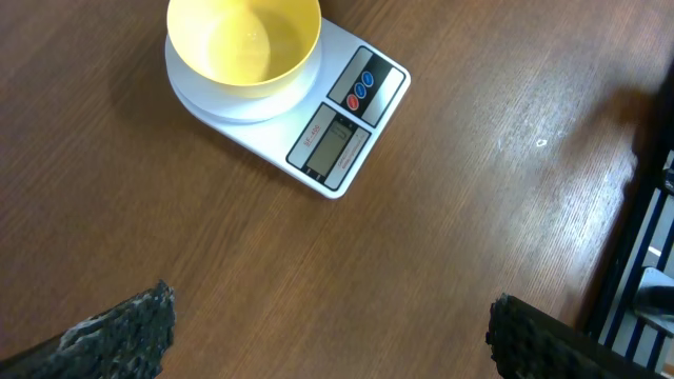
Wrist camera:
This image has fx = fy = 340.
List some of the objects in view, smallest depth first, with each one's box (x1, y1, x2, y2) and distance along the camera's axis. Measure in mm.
1. yellow bowl: [167, 0, 321, 98]; 310 mm
2. white digital kitchen scale: [165, 19, 411, 199]; 320 mm
3. black metal rack: [582, 64, 674, 372]; 330 mm

